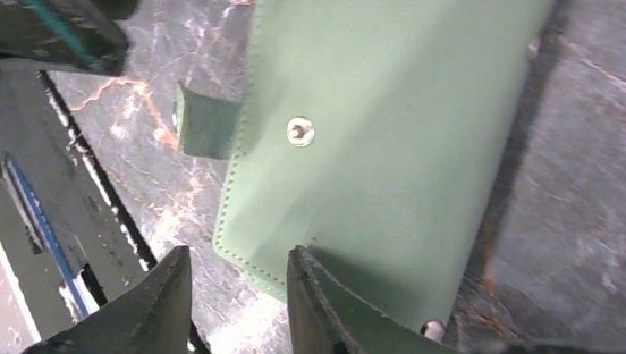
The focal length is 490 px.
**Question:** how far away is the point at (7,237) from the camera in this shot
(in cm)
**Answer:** 29.0cm.

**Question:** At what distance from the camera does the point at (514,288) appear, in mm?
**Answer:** 129mm.

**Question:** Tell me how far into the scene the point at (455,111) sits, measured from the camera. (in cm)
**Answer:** 11.8cm.

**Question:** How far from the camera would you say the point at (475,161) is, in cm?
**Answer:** 11.9cm.

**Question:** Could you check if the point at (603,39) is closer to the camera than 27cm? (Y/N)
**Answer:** Y.

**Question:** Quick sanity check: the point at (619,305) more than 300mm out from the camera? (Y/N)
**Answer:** N.

